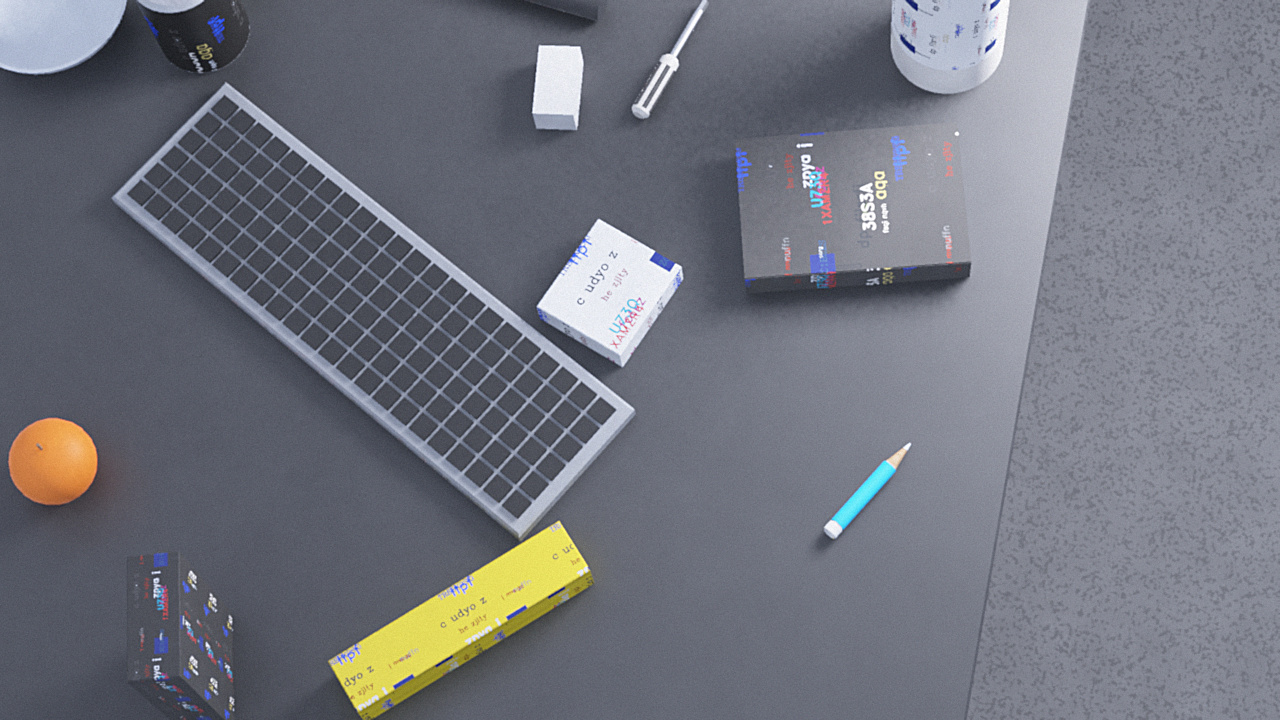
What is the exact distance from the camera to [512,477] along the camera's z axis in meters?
1.900

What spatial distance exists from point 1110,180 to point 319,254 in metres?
1.078

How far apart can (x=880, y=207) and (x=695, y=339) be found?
172mm

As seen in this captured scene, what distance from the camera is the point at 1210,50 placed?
278.5 cm

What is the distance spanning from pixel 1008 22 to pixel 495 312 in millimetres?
468

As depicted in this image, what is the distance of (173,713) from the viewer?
1.808 meters

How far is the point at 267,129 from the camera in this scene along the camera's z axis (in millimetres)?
2016

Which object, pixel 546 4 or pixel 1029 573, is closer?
pixel 546 4

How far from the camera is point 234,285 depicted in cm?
197.4

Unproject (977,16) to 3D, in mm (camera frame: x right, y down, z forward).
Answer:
(249, -254, 1891)

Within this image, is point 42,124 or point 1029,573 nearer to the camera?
point 42,124

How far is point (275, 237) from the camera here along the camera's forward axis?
198.3cm

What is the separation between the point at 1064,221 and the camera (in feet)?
8.946

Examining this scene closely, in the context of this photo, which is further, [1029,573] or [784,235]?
[1029,573]

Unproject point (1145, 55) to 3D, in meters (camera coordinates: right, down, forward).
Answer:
(0.551, -0.332, 2.788)

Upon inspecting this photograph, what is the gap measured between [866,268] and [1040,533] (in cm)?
76.4

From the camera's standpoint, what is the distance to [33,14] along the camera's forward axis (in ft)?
6.835
